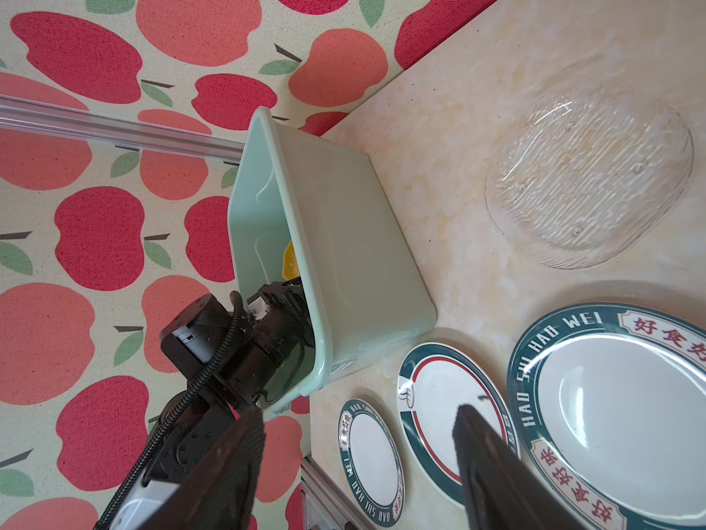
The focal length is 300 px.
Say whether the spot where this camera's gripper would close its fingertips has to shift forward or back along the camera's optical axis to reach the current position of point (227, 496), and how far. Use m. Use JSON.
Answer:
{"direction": "back", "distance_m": 0.020}

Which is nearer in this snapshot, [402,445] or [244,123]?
[402,445]

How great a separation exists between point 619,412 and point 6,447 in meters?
0.831

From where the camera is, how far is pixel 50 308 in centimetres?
52.7

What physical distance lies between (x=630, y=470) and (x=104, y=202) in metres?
0.824

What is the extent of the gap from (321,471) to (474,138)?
728 millimetres

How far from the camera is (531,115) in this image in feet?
0.960

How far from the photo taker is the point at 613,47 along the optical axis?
0.238m

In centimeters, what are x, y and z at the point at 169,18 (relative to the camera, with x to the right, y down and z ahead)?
(-22.9, -28.8, 36.0)

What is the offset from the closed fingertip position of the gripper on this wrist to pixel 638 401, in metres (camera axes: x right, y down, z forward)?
(0.227, 0.055, 0.139)

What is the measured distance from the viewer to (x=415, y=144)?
0.424 m

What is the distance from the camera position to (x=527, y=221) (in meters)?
0.301

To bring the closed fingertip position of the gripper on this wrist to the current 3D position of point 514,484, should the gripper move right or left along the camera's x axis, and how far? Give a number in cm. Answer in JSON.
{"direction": "right", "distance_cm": 3.3}

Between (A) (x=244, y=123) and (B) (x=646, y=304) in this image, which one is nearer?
(B) (x=646, y=304)

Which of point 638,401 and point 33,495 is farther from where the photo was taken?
point 33,495

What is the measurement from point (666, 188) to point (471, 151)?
179 mm

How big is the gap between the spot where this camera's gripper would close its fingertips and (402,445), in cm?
44.1

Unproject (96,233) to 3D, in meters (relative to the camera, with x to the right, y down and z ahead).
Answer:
(-0.485, -0.057, 0.565)

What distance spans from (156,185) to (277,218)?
0.272 metres

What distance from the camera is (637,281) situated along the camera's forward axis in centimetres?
23.5

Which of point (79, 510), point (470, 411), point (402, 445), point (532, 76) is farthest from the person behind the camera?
point (79, 510)

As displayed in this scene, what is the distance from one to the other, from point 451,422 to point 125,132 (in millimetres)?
742

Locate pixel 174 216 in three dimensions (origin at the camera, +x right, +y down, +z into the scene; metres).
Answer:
(-0.386, -0.101, 0.640)

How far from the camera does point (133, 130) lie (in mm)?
583

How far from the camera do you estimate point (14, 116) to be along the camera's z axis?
0.495m

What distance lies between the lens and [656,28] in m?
0.217

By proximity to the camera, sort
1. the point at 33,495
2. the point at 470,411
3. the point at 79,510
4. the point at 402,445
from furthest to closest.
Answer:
the point at 79,510 → the point at 33,495 → the point at 402,445 → the point at 470,411
